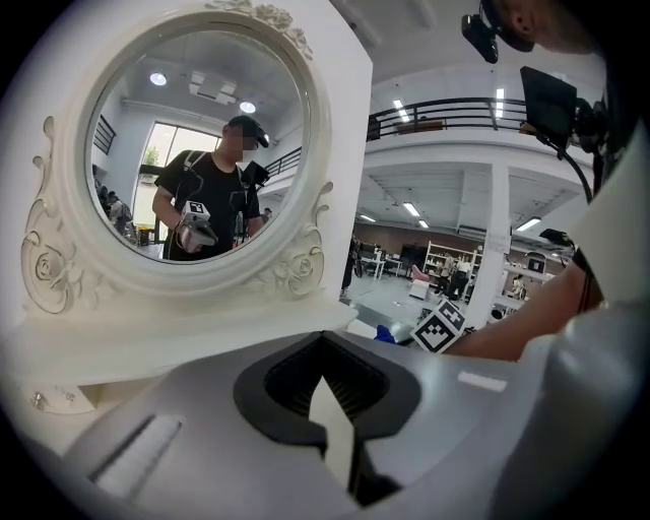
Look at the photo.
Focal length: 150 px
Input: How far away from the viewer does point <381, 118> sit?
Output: 236.6 centimeters
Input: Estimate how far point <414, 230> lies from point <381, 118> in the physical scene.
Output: 372.6 centimeters
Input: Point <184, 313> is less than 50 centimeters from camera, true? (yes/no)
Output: Yes
